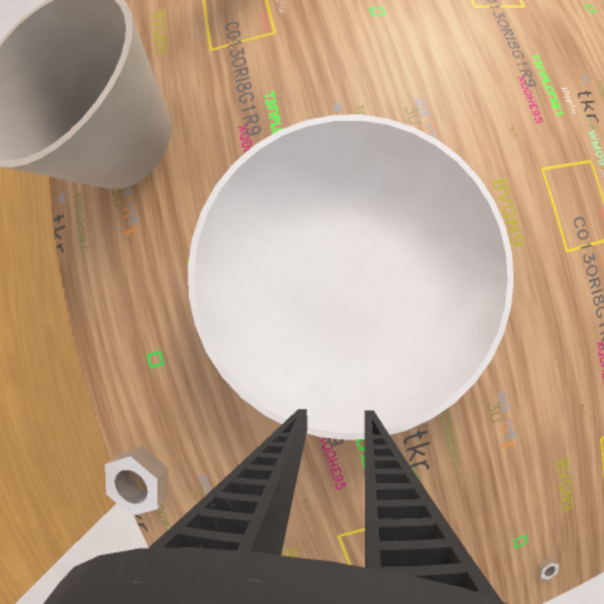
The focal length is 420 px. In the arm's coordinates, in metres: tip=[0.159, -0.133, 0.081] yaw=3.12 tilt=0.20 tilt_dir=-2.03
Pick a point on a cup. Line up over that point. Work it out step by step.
Cup: at (63, 87)
Spot straight below the gripper: (334, 399)
Error right in the picture ≈ -0.150 m
Error up in the picture ≈ 0.158 m
Picture right, in the arm's axes = (cos(yaw), sin(yaw)) = (cos(3.12), sin(3.12)) = (-1.000, 0.022)
Picture up, in the arm's axes = (-sin(yaw), cos(yaw)) = (-0.022, -1.000)
Move = error right × picture right + error up × picture up = -0.150 × (-1.000, 0.022) + 0.158 × (-0.022, -1.000) = (0.147, -0.161) m
Target = tip + move = (0.159, -0.133) + (0.147, -0.161) = (0.306, -0.294) m
Distance to move = √(0.147² + (-0.161)²) = 0.218 m
Already lined up (within 0.02 m)? 0.218 ≥ 0.02, so no
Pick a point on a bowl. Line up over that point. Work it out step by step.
Bowl: at (350, 274)
Spot straight below the gripper: (334, 399)
Error right in the picture ≈ 0.008 m
Error up in the picture ≈ 0.059 m
Picture right, in the arm's axes = (cos(yaw), sin(yaw)) = (cos(3.12), sin(3.12)) = (-1.000, 0.022)
Picture up, in the arm's axes = (-sin(yaw), cos(yaw)) = (-0.022, -1.000)
Move = error right × picture right + error up × picture up = 0.008 × (-1.000, 0.022) + 0.059 × (-0.022, -1.000) = (-0.009, -0.059) m
Target = tip + move = (0.159, -0.133) + (-0.009, -0.059) = (0.150, -0.192) m
Distance to move = √((-0.009)² + (-0.059)²) = 0.060 m
Already lined up (within 0.02 m)? 0.060 ≥ 0.02, so no
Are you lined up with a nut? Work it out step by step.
Nut: at (127, 490)
Spot straight below the gripper: (334, 399)
Error right in the picture ≈ -0.118 m
Error up in the picture ≈ -0.062 m
Picture right, in the arm's axes = (cos(yaw), sin(yaw)) = (cos(3.12), sin(3.12)) = (-1.000, 0.022)
Picture up, in the arm's axes = (-sin(yaw), cos(yaw)) = (-0.022, -1.000)
Move = error right × picture right + error up × picture up = -0.118 × (-1.000, 0.022) + (-0.062) × (-0.022, -1.000) = (0.119, 0.059) m
Target = tip + move = (0.159, -0.133) + (0.119, 0.059) = (0.278, -0.074) m
Distance to move = √(0.119² + 0.059²) = 0.133 m
Lined up (within 0.02 m)? 0.133 ≥ 0.02, so no
